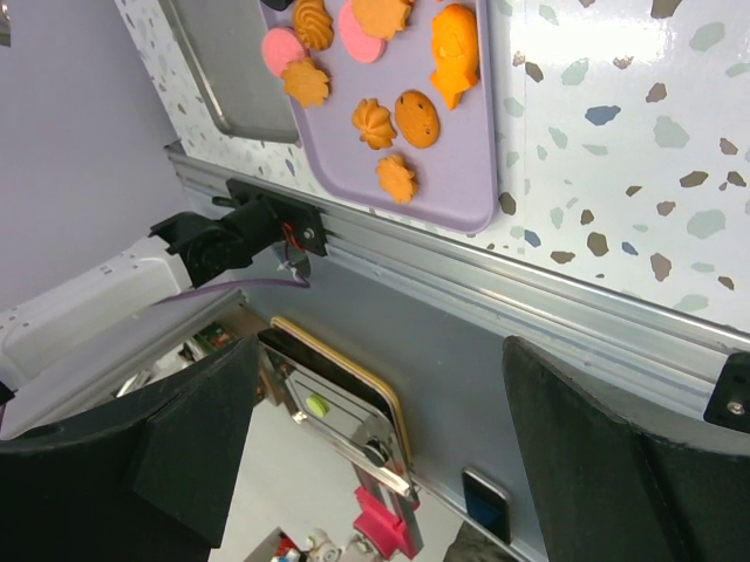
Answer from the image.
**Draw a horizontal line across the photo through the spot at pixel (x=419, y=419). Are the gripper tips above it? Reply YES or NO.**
YES.

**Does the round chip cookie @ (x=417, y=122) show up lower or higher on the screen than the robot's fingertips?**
Higher.

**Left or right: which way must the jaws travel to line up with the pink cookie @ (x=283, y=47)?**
Left.

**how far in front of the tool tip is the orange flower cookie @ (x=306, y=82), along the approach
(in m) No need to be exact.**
Approx. 0.31 m.

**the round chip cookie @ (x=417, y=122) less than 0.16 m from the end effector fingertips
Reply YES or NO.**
NO.

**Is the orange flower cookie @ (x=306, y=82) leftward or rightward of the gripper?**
Left.

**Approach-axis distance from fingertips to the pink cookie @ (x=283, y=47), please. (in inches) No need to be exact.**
Approx. 13 in.

